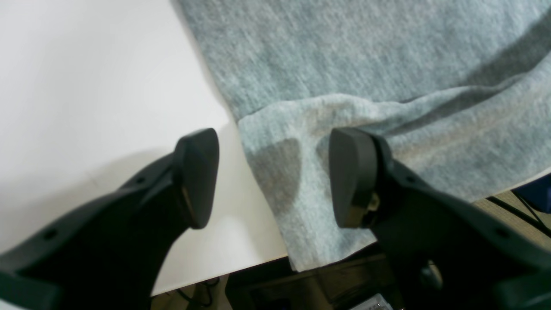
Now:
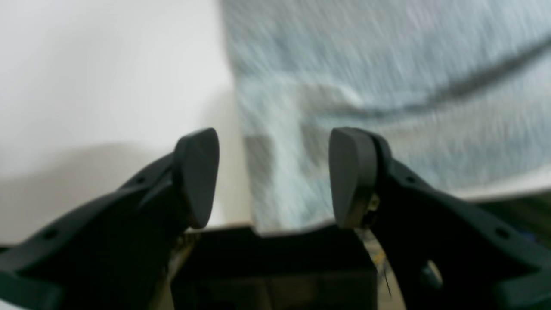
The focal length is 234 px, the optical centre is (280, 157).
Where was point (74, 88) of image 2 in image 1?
[127, 169]
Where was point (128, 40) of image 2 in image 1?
[169, 113]
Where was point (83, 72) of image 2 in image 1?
[132, 152]
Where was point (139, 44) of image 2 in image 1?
[180, 114]
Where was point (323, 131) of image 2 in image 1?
hidden
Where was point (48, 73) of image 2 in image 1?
[99, 161]
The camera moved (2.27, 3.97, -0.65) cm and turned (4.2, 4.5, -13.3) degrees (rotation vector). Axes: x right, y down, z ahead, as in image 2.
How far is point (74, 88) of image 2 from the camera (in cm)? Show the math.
Same point in image 1: (127, 169)
Lens distortion: small
With the camera's turn undone = (127, 169) rotated by (-4.2, -4.5, 13.3) degrees = (99, 147)
Parallax in y = 147 - 88 = 59 px
Pixels from centre = 147 - 157 = -10 px
Depth = (focal length × move down - pixels from centre × move ahead) / parallax = (234 × 3.97 - (-10) × (-0.65)) / 59 = (928.98 - 6.5) / 59 = 922.48 / 59 = 15.6 cm
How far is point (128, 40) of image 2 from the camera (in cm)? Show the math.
Same point in image 1: (169, 113)
Lens distortion: small
With the camera's turn undone = (169, 113) rotated by (-4.2, -4.5, 13.3) degrees = (159, 102)
Parallax in y = 102 - 40 = 62 px
Pixels from centre = 102 - 157 = -55 px
Depth = (focal length × move down - pixels from centre × move ahead) / parallax = (234 × 3.97 - (-55) × (-0.65)) / 62 = (928.98 - 35.75) / 62 = 893.23 / 62 = 14.4 cm
